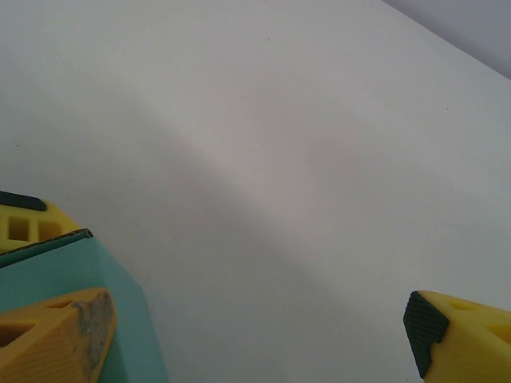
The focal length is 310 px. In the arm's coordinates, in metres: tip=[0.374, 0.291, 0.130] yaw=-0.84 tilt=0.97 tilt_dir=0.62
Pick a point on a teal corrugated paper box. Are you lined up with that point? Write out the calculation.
Teal corrugated paper box: at (72, 262)
Spot straight below the gripper: (231, 337)
Offset right in the image: about -0.068 m
Offset up in the image: about 0.019 m
Image right, in the arm's axes = (cos(yaw), sin(yaw)) = (cos(-0.84), sin(-0.84)) = (0.667, -0.745)
Image up, in the arm's axes = (-sin(yaw), cos(yaw)) = (0.745, 0.667)
Move = offset right * image right + offset up * image up = -0.068 * (0.667, -0.745) + 0.019 * (0.745, 0.667) = (-0.031, 0.063) m
Goal = tip + move = (0.374, 0.291) + (-0.031, 0.063) = (0.343, 0.354) m
Length of the move = sqrt((-0.031)^2 + 0.063^2) = 0.070 m
Lined up (within 0.02 m)? 0.070 >= 0.02, so no
